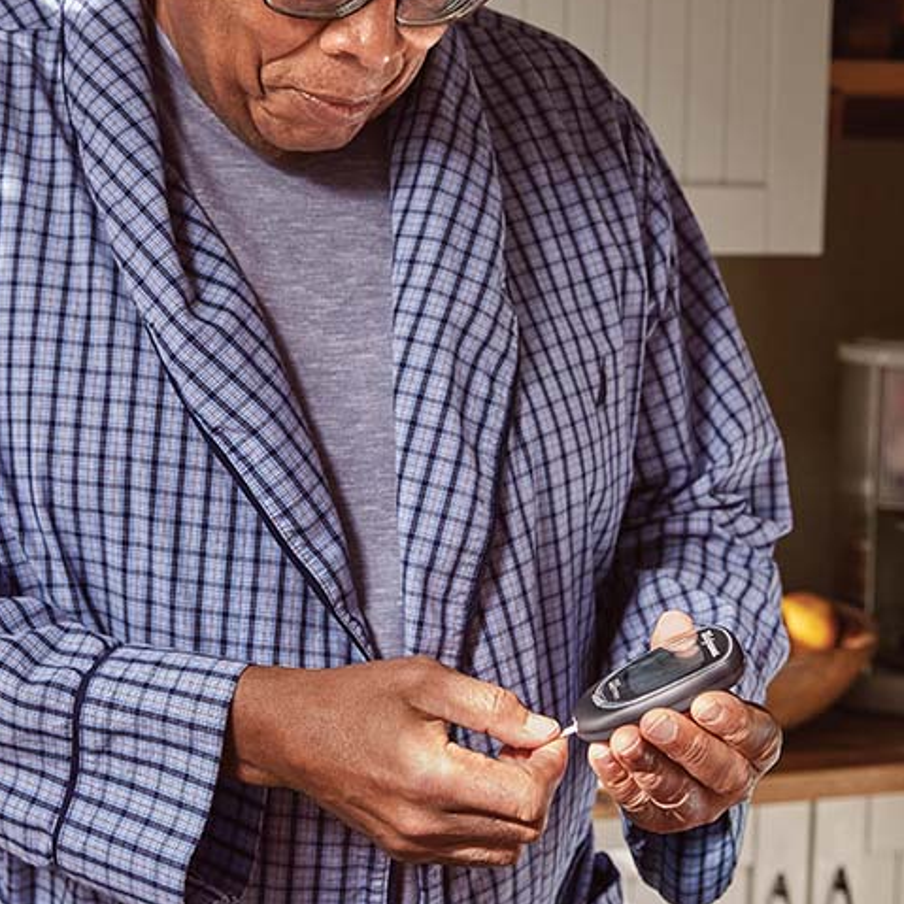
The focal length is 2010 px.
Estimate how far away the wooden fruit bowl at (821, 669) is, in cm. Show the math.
Edge pixels: (771, 715), (867, 619)
Actual span ~ 14.3 cm
Span in the image = sqrt((867 - 771)**2 + (715 - 619)**2) = 136 px
Distance from the camera = focal length * actual span / span in the image = 2010 * 14.3 / 136 = 211.3 cm
